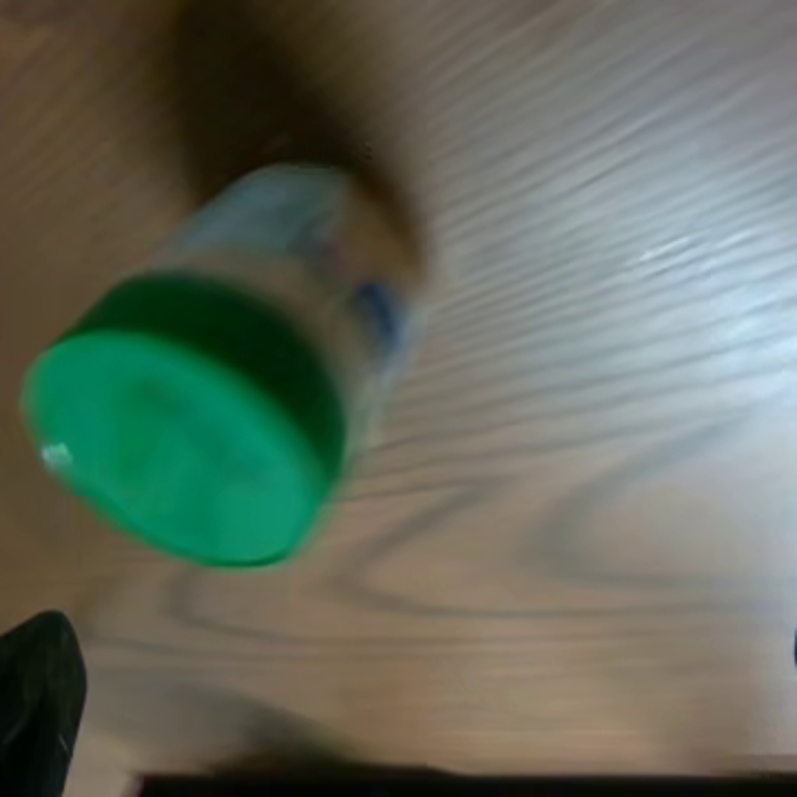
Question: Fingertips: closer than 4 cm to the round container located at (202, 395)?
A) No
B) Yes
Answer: A

